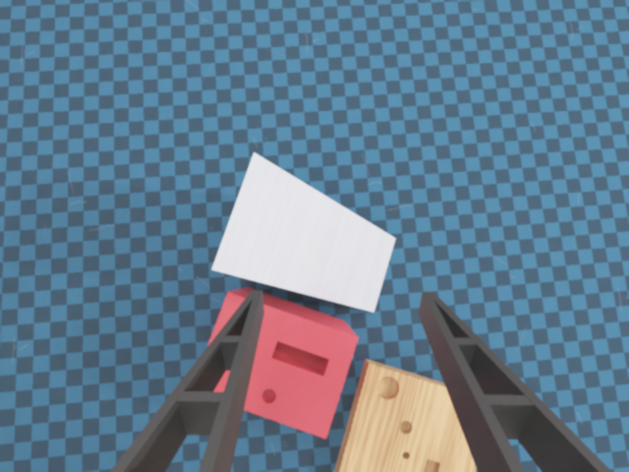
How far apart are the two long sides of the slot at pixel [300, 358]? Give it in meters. 0.011
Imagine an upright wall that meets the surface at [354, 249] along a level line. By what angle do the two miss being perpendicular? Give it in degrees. 44
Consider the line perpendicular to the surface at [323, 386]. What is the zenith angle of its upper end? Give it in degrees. 0
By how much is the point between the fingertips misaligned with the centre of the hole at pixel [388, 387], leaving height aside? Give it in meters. 0.099
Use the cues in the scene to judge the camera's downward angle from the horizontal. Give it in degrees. 83
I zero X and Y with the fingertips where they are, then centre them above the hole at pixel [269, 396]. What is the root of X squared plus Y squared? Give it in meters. 0.076
